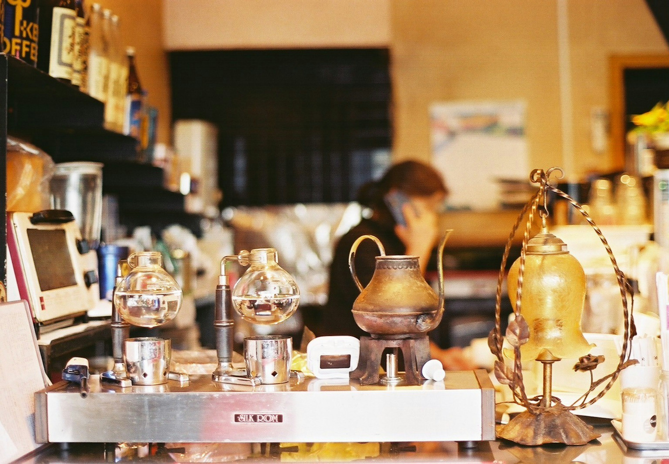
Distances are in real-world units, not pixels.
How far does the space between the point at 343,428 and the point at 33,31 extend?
118 centimetres

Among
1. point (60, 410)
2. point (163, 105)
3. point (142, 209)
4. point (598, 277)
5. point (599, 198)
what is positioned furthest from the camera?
point (163, 105)

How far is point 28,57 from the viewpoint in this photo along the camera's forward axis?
1.75 meters

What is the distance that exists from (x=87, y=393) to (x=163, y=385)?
0.14m

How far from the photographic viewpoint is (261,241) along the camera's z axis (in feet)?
17.9

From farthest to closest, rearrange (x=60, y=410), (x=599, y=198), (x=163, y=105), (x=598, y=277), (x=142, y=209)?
(x=163, y=105) > (x=142, y=209) > (x=599, y=198) > (x=598, y=277) > (x=60, y=410)

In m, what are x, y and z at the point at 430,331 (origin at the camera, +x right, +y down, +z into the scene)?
(0.19, 0.20, 1.51)

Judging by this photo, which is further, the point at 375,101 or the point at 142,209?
the point at 375,101

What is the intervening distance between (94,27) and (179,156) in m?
1.69

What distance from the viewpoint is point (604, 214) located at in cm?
282

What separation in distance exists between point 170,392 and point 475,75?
15.7 ft

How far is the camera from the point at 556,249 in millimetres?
1459

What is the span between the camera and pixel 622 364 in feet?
4.75

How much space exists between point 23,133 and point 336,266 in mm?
1189

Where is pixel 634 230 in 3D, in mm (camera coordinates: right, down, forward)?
(1013, -6, 2531)

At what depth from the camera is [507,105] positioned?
575 centimetres

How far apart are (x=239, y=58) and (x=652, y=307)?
4.09m

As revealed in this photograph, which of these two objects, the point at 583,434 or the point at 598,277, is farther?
the point at 598,277

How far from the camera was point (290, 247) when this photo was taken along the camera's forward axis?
18.0 feet

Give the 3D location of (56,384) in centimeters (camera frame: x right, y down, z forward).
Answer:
(-56, 31, 150)

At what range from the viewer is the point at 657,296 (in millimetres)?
1531

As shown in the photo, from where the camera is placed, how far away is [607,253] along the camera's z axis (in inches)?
61.1

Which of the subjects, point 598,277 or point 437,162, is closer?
point 598,277
